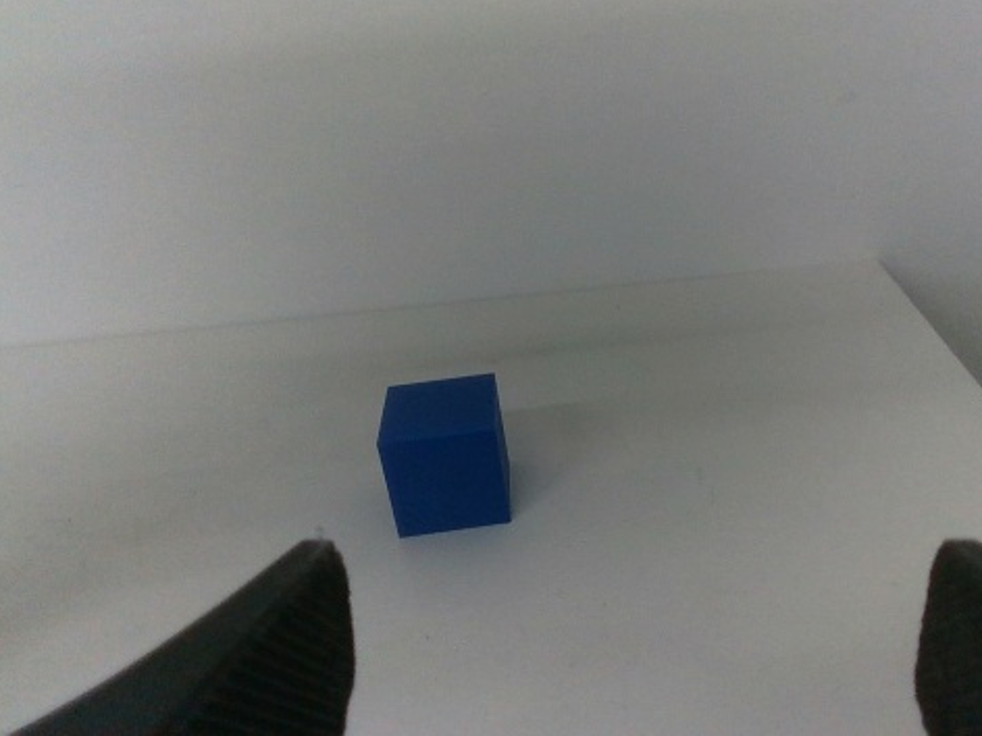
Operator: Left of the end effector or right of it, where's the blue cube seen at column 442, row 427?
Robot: Left.
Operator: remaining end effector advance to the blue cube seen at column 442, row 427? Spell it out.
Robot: Twenty-six centimetres.
